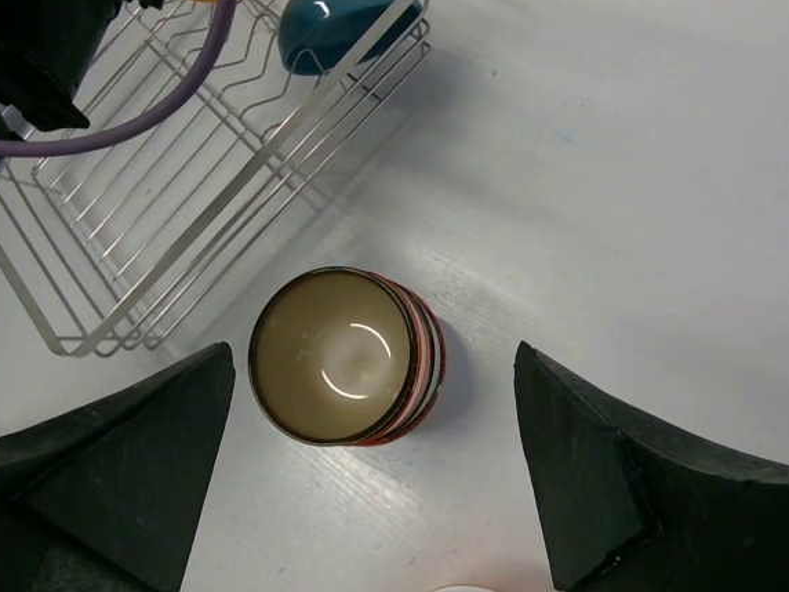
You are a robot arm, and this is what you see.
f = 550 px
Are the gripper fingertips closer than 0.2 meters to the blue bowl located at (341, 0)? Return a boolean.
false
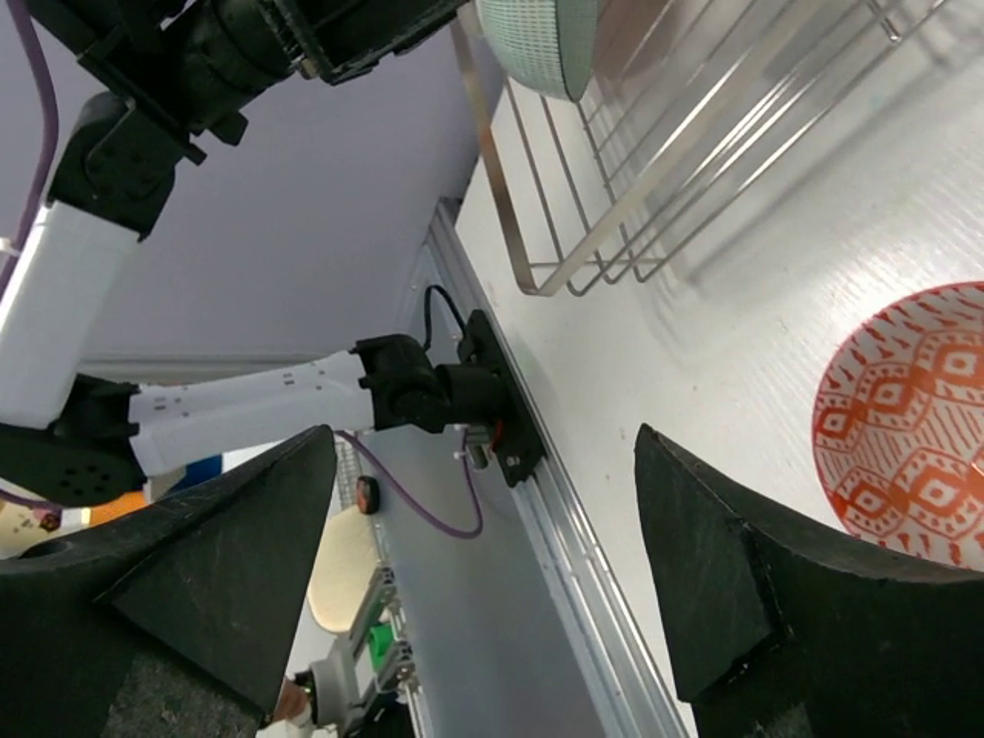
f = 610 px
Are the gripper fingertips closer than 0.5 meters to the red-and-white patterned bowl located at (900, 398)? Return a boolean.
true
